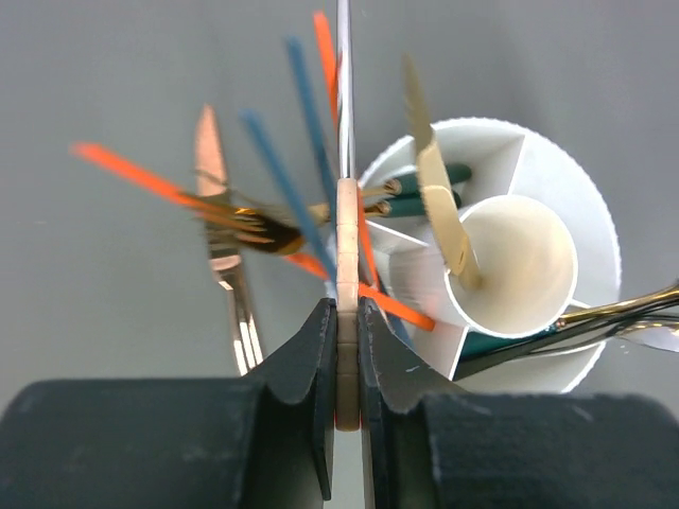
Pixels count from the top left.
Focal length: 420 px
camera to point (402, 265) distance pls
22.5 centimeters.
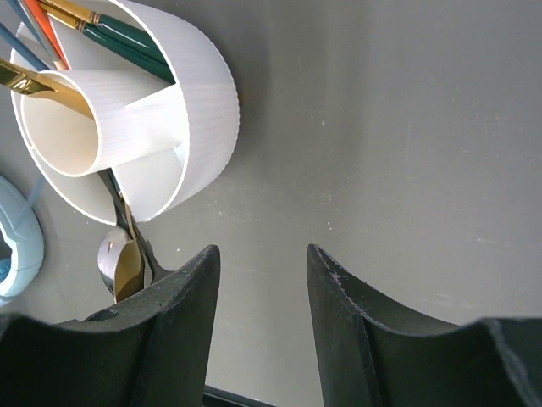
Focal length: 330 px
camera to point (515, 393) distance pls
3.1 centimeters.
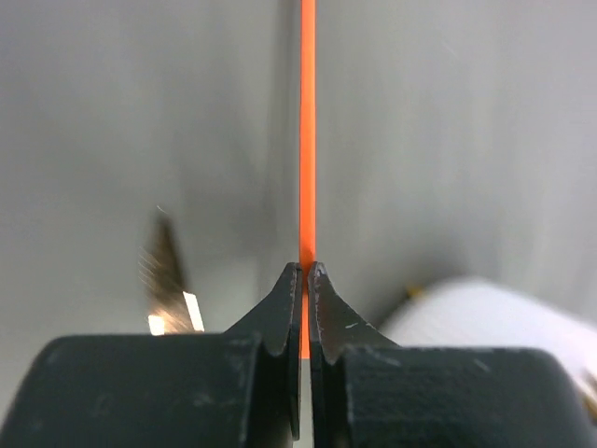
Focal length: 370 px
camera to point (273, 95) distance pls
13.9 centimeters.
